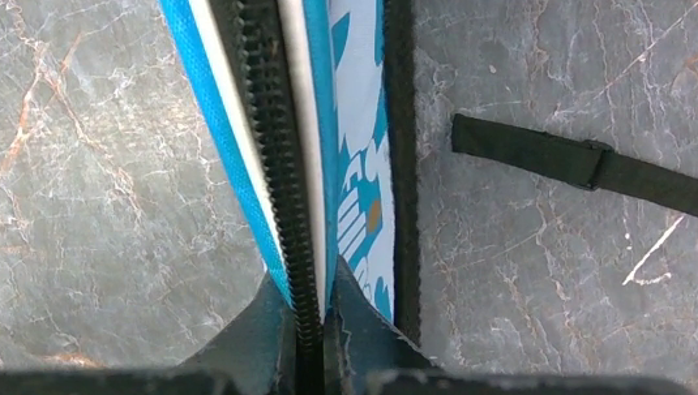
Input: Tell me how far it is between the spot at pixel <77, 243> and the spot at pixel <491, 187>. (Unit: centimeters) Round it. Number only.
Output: 21
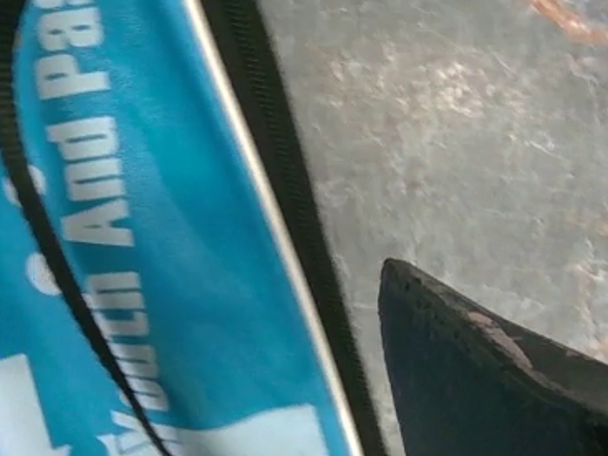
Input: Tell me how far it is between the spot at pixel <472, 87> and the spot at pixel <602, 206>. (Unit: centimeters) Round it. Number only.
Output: 6
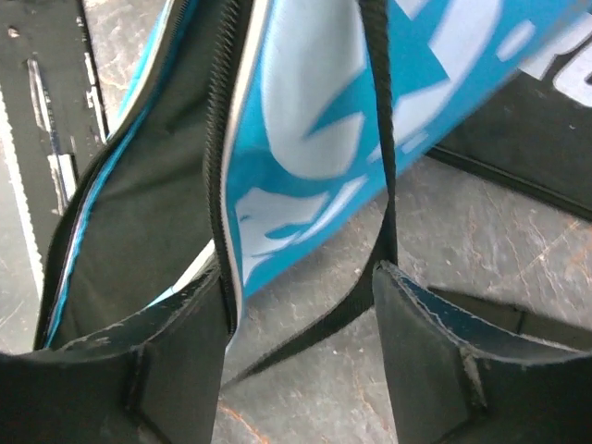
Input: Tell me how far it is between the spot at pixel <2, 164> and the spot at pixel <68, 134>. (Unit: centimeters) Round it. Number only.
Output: 9
